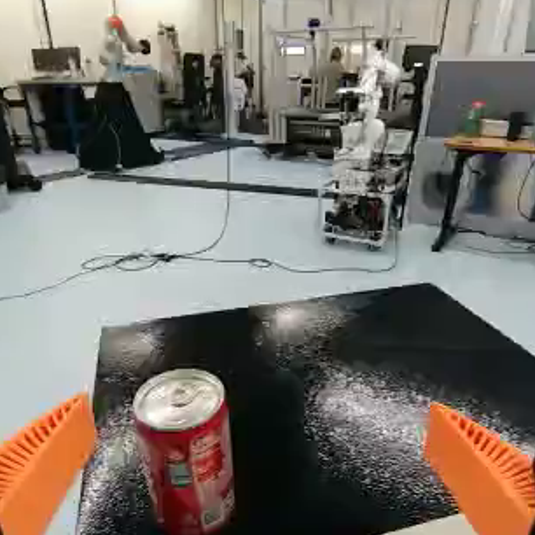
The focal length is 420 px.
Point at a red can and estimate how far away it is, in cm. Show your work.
Position in the image: (180, 409)
Edge pixels: (145, 460), (229, 446)
Apparent span = √((229 − 145)² + (460 − 446)²) = 85 px
Physical span ≈ 5.4 cm
Distance from the camera = focal length × physical span ÷ apparent span = 420 × 5.4 ÷ 85 = 26.7 cm
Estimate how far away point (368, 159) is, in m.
2.748
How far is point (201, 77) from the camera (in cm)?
766.5
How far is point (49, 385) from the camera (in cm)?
164.0
